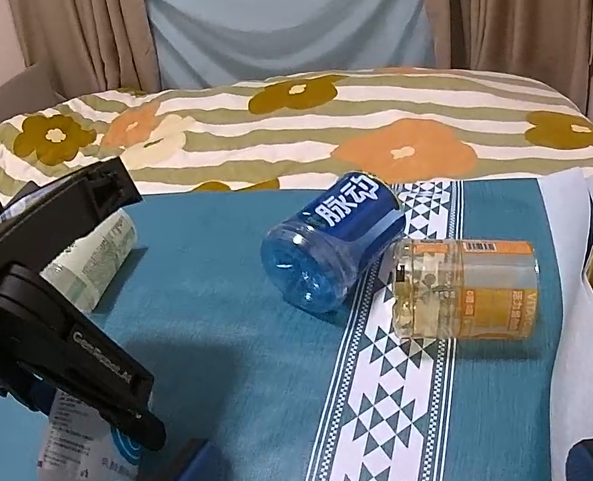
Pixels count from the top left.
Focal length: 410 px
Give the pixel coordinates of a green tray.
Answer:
not in frame
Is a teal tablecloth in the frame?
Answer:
yes
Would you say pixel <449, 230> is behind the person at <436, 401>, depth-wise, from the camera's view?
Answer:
no person in view
